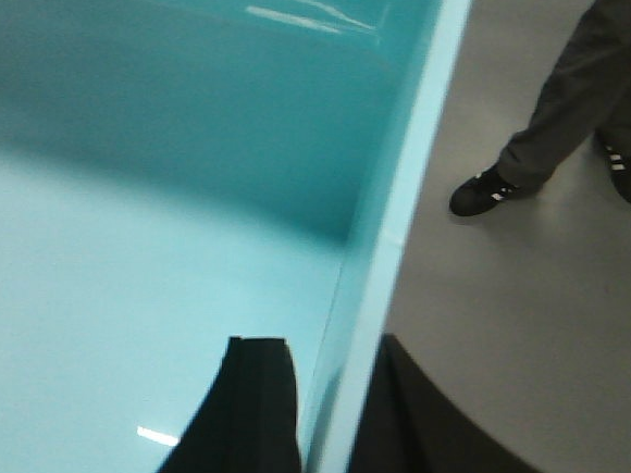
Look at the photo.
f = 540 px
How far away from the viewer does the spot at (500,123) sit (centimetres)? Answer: 147.3
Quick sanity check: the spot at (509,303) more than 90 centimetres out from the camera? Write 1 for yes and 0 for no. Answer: 1
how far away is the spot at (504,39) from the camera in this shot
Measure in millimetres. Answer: 1551
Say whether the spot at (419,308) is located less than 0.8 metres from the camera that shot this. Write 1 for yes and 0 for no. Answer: 0
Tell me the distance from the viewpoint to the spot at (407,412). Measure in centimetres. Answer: 8.3
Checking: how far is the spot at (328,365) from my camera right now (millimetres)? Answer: 125
